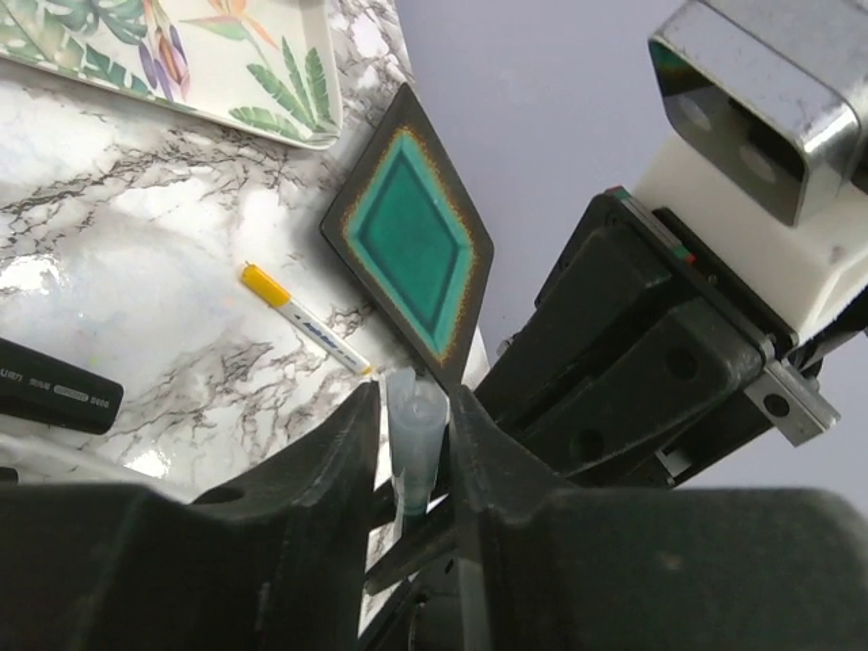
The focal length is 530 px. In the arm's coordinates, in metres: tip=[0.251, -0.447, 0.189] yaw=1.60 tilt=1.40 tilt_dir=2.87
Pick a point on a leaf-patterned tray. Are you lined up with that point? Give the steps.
Leaf-patterned tray: pixel (242, 64)
Going straight down, the gripper lands at: (414, 398)
Offset right in the picture ≈ 0.034 m (as if seen from straight overhead; perspective puts the point's pixel left of the landing spot)
Offset up in the picture ≈ 0.240 m
Picture right, in the arm's axes = (cos(yaw), sin(yaw)) = (cos(1.60), sin(1.60)) = (-0.029, 1.000)
Picture up, in the arm's axes = (-sin(yaw), cos(yaw)) = (-1.000, -0.029)
Move = offset right · picture right + offset up · picture up = 0.034 · (-0.029, 1.000) + 0.240 · (-1.000, -0.029) = (-0.241, 0.027) m
Target = tip + move = (0.251, -0.447) + (-0.241, 0.027) = (0.010, -0.420) m
Distance to move = √((-0.241)² + 0.027²) = 0.243 m
Lined up (within 0.02 m)? 0.243 ≥ 0.02, so no
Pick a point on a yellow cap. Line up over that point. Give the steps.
Yellow cap: pixel (261, 284)
Going straight down, the gripper lands at: (414, 398)
Offset right in the picture ≈ 0.073 m (as if seen from straight overhead; perspective puts the point's pixel left of the landing spot)
Offset up in the picture ≈ 0.102 m
Picture right, in the arm's axes = (cos(yaw), sin(yaw)) = (cos(1.60), sin(1.60)) = (-0.029, 1.000)
Picture up, in the arm's axes = (-sin(yaw), cos(yaw)) = (-1.000, -0.029)
Move = offset right · picture right + offset up · picture up = 0.073 · (-0.029, 1.000) + 0.102 · (-1.000, -0.029) = (-0.104, 0.070) m
Target = tip + move = (0.251, -0.447) + (-0.104, 0.070) = (0.147, -0.377) m
Distance to move = √((-0.104)² + 0.070²) = 0.125 m
Already lined up (within 0.02 m)? 0.125 ≥ 0.02, so no
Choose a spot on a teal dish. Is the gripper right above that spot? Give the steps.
Teal dish: pixel (402, 223)
Going straight down, the gripper lands at: (414, 398)
Offset right in the picture ≈ 0.207 m (as if seen from straight overhead; perspective puts the point's pixel left of the landing spot)
Offset up in the picture ≈ 0.213 m
Picture right, in the arm's axes = (cos(yaw), sin(yaw)) = (cos(1.60), sin(1.60)) = (-0.029, 1.000)
Picture up, in the arm's axes = (-sin(yaw), cos(yaw)) = (-1.000, -0.029)
Move = offset right · picture right + offset up · picture up = 0.207 · (-0.029, 1.000) + 0.213 · (-1.000, -0.029) = (-0.219, 0.201) m
Target = tip + move = (0.251, -0.447) + (-0.219, 0.201) = (0.032, -0.246) m
Distance to move = √((-0.219)² + 0.201²) = 0.297 m
Lined up (within 0.02 m)? 0.297 ≥ 0.02, so no
